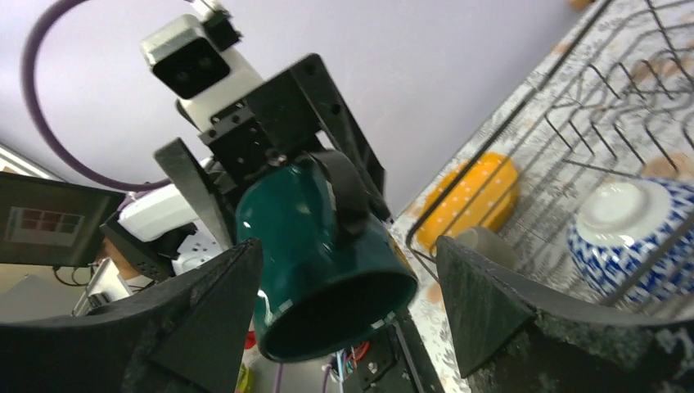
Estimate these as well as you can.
Question: How much farther into the scene does the small greyish cup at (491,246) lie than the patterned bowl at (630,237)? Reply in plain English.
Answer: 12.3 cm.

Question: Can you measure the spot at pixel (484,160) to the small greyish cup at (491,246)? Reply in plain English.
Answer: Straight line: 25.0 cm.

Question: Work out how far the spot at pixel (126,60) is from the camera's viewpoint. Reply in plain English.
Answer: Approximately 67.3 cm.

Question: Of the spot at pixel (261,66) and the spot at pixel (439,343), which sits deeper in the scene? Reply in plain English.
Answer: The spot at pixel (261,66) is more distant.

